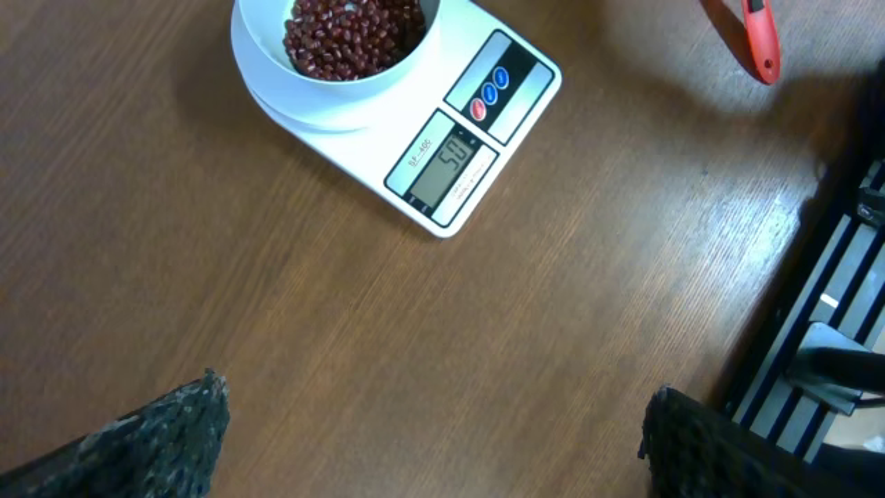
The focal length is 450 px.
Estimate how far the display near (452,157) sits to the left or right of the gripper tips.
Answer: right: 7mm
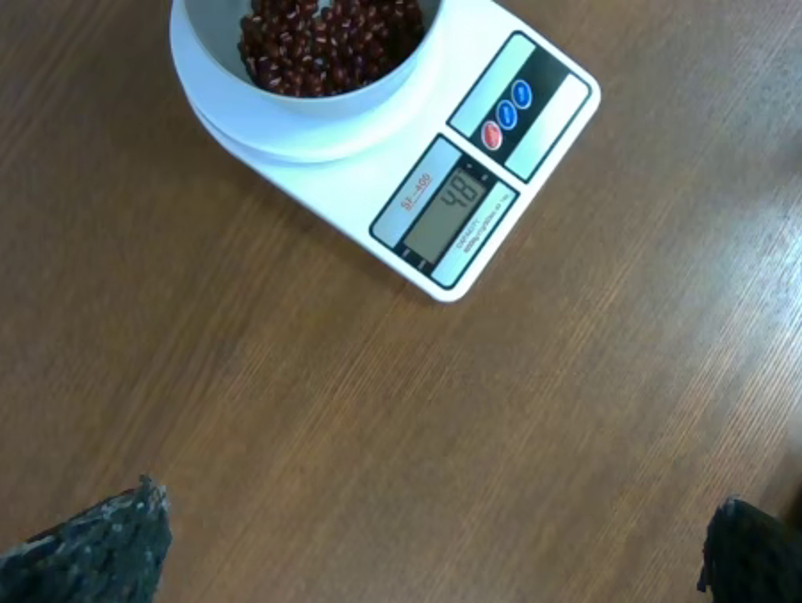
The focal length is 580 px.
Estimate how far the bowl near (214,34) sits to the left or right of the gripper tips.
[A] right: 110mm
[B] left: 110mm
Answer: [B]
